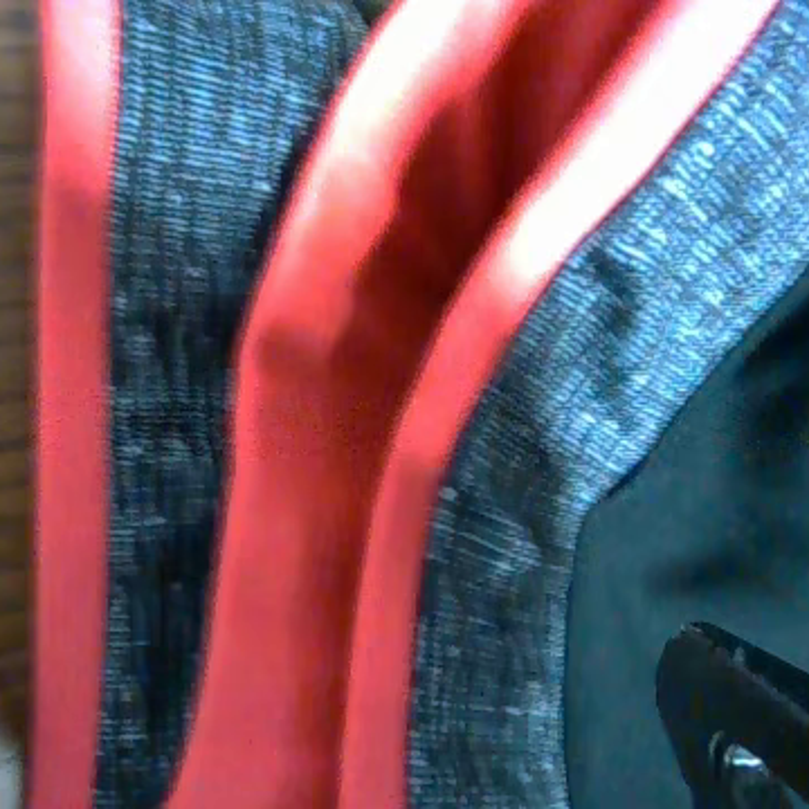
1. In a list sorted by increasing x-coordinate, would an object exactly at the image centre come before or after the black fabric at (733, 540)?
before
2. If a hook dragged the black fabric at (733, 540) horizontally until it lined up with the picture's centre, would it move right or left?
left
